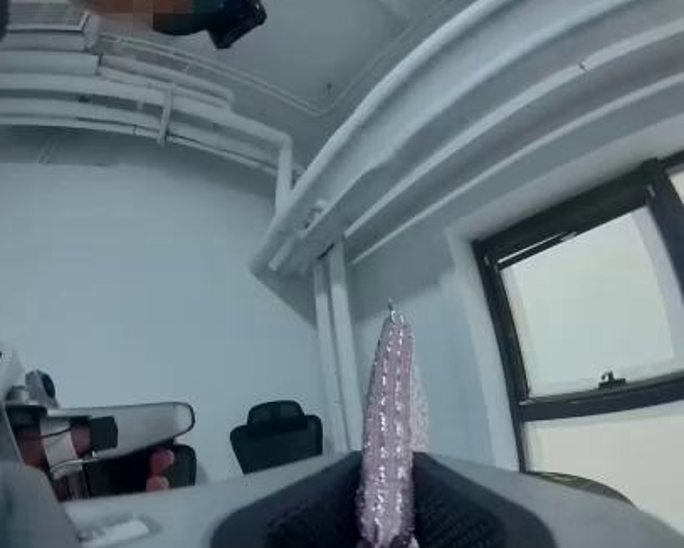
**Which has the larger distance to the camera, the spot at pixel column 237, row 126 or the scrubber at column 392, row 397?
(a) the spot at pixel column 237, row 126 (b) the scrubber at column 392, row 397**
a

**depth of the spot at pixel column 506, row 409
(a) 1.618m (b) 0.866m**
b

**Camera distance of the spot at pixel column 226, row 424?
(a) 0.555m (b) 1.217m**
b

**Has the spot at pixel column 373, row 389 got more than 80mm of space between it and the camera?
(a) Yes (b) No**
a

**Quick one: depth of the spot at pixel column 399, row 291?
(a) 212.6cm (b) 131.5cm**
b

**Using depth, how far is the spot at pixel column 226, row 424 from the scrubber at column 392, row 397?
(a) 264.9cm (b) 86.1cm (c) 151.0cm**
c

